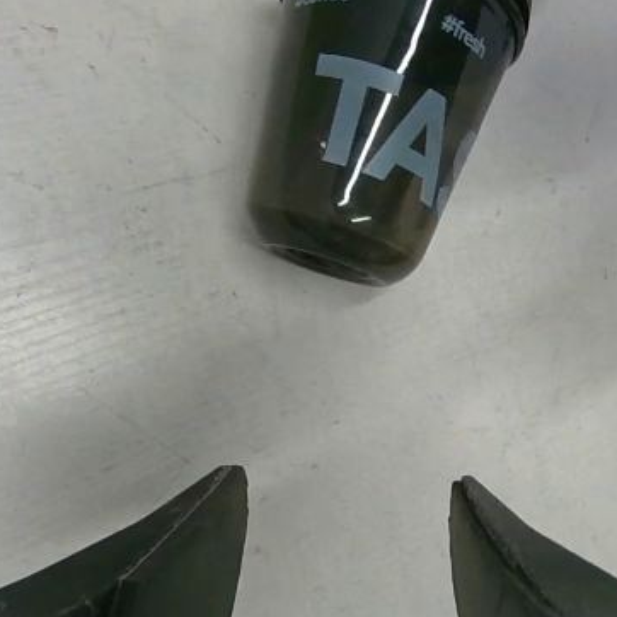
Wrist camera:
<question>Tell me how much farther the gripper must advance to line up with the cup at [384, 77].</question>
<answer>Around 123 millimeters forward.</answer>
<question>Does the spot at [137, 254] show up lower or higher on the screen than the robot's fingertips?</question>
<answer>In the image, the spot at [137, 254] appears higher than the robot's fingertips.</answer>
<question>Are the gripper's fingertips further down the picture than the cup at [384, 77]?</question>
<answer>Yes.</answer>
